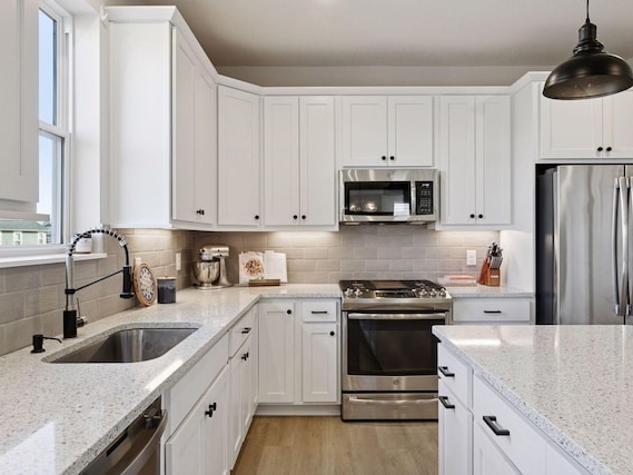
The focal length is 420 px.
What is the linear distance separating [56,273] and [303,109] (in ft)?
7.06

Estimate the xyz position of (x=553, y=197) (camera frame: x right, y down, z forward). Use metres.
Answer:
(1.62, -0.27, 2.82)

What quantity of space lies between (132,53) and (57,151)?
647 mm

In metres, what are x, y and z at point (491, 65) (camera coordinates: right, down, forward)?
(1.52, -1.50, 3.62)

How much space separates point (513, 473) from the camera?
1.08 metres

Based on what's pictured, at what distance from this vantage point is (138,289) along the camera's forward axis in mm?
2322

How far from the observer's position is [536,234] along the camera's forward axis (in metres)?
3.01

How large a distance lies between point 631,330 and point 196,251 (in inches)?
120

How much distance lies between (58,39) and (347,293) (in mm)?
2223

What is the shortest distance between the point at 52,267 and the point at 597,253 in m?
3.13

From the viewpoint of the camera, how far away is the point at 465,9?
8.92 ft

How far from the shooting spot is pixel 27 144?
3.43 ft

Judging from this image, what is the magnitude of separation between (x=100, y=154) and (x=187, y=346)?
1.16m

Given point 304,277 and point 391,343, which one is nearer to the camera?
point 391,343

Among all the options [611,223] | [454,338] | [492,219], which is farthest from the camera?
[492,219]

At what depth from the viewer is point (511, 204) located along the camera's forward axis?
3253mm

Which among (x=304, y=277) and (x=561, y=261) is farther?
(x=304, y=277)

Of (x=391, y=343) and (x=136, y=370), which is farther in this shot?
(x=391, y=343)

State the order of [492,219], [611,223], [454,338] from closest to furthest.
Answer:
[454,338] → [611,223] → [492,219]

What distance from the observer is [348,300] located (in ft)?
9.67

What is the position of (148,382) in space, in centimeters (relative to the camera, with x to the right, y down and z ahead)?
(-47, 40, 117)

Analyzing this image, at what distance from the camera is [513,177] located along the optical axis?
128 inches

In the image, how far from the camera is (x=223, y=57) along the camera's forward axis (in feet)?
11.4
